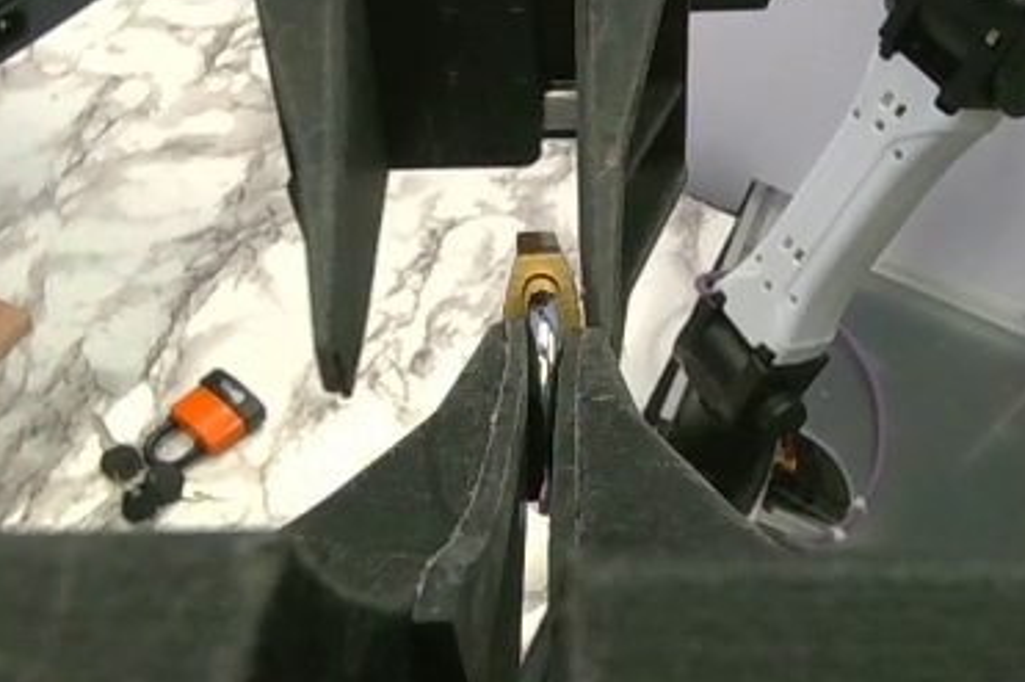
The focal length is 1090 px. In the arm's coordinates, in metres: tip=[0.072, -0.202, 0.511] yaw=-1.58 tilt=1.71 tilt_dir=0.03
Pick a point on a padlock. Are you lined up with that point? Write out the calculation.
Padlock: at (537, 285)
Where the gripper would land if lowered vertically: below the image
Error right in the image: about -0.002 m
Error up in the image: about 0.018 m
Image right, in the arm's axes = (cos(yaw), sin(yaw)) = (cos(-1.58), sin(-1.58)) = (-0.009, -1.000)
Image up, in the arm's axes = (-sin(yaw), cos(yaw)) = (1.000, -0.009)
Move = error right * image right + error up * image up = -0.002 * (-0.009, -1.000) + 0.018 * (1.000, -0.009) = (0.018, 0.002) m
Target = tip + move = (0.072, -0.202) + (0.018, 0.002) = (0.090, -0.200) m
Length of the move = sqrt(0.018^2 + 0.002^2) = 0.018 m
Lined up (within 0.02 m)? 0.018 < 0.02, so yes
